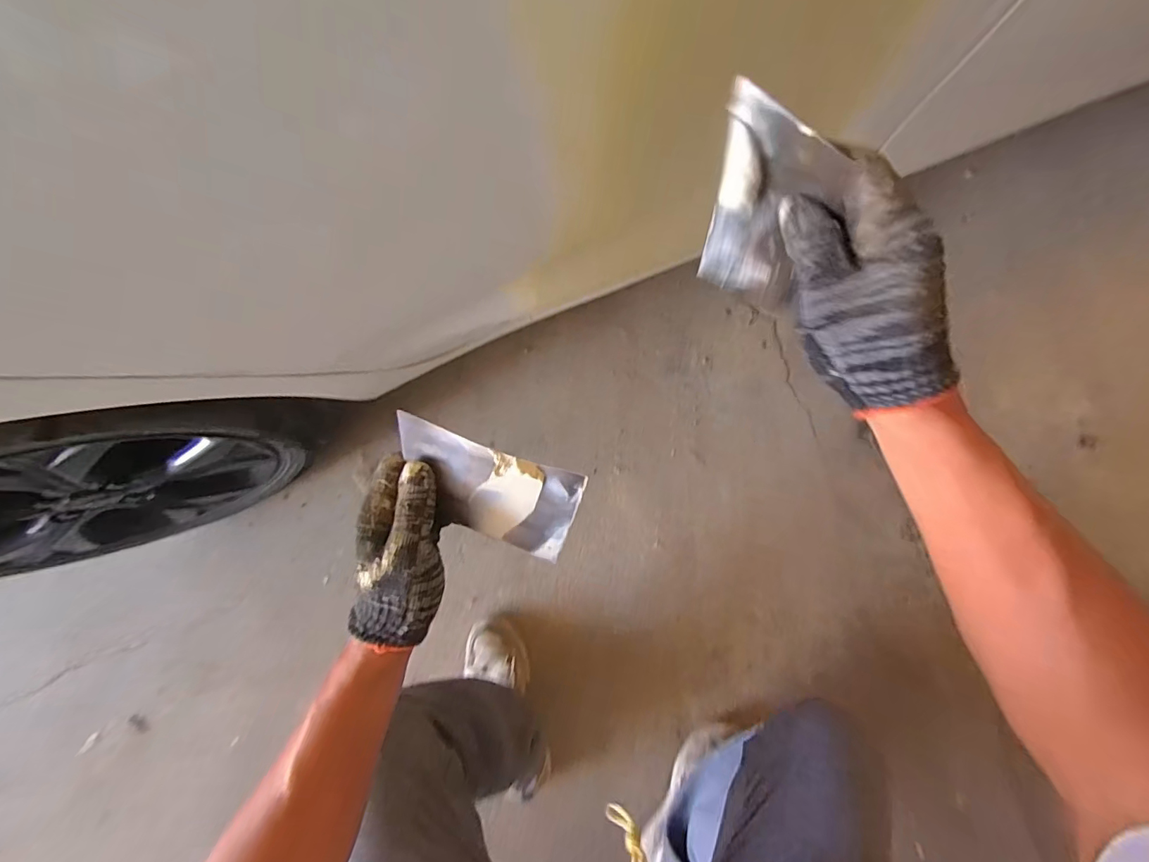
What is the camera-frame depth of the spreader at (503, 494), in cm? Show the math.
Opposite edges: (398, 431), (582, 497)
True size parallel to the image plane ~ 13.0 cm
Size in the image = sqrt((582 - 398)**2 + (497 - 431)**2) = 195 px
Focal length ~ 490 px
Distance from the camera = focal length * true size / size in the image = 490 * 13.0 / 195 = 32.7 cm
